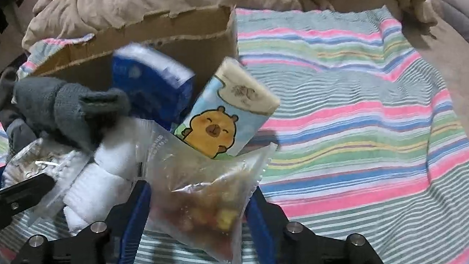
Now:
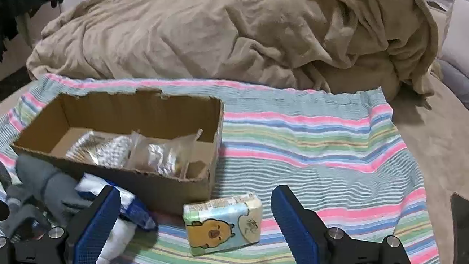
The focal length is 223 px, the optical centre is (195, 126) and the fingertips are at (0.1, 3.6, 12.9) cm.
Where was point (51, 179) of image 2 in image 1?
[60, 89]
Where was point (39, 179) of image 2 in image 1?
[46, 93]
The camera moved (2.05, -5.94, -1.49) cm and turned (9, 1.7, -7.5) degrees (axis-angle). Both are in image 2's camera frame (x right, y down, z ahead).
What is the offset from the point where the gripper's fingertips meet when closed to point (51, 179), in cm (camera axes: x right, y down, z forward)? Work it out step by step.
Match in image 1: (60, 89)
Lens distortion: too large to triangulate
Depth by eye ≈ 16.3 cm
Right of the camera ≈ -12.8 cm
Down from the camera ≈ 4.6 cm
From the fingertips = (right, down, depth) − fingertips = (-12.8, 4.6, 16.3) − (0.1, 3.6, 12.9) = (-12.9, 1.0, 3.4) cm
Would the fingertips close on that exact spot? no
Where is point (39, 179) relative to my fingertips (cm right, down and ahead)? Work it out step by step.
Match in image 1: (46, 93)
Lens distortion: too large to triangulate
Depth by eye ≈ 16.1 cm
Right of the camera ≈ -14.1 cm
Down from the camera ≈ 4.7 cm
From the fingertips = (right, down, depth) − fingertips = (-14.1, 4.7, 16.1) − (0.1, 3.6, 12.9) = (-14.2, 1.1, 3.2) cm
Would the fingertips close on that exact spot? no
